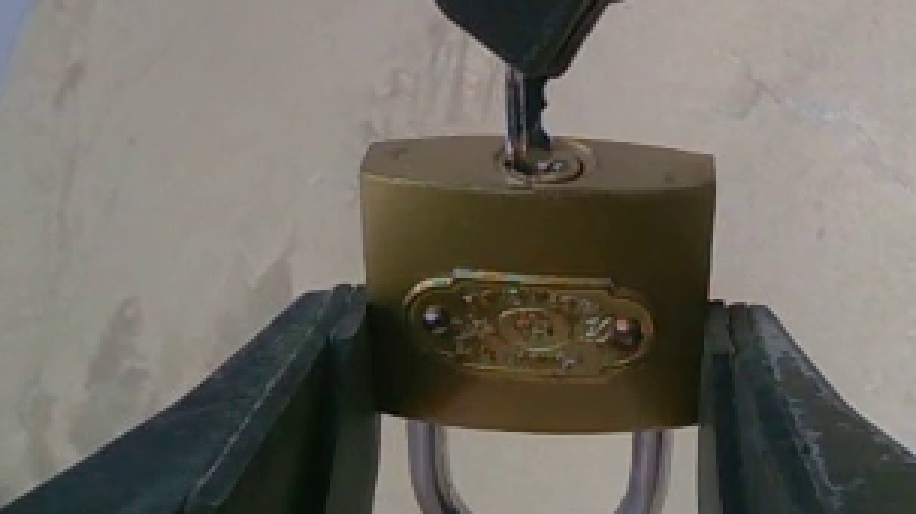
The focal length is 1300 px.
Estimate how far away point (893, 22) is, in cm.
35.0
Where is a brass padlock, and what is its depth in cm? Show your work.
Location: (533, 258)
Edge pixels: (366, 278), (704, 292)
Size in pixels = sqrt((704 - 366)^2 + (292 - 278)^2) = 338 px
Physical size ≈ 3.5 cm
Distance = focal length * physical size / size in pixels = 1300 * 3.5 / 338 = 13.5 cm
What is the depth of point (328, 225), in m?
0.451
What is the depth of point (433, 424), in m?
0.147
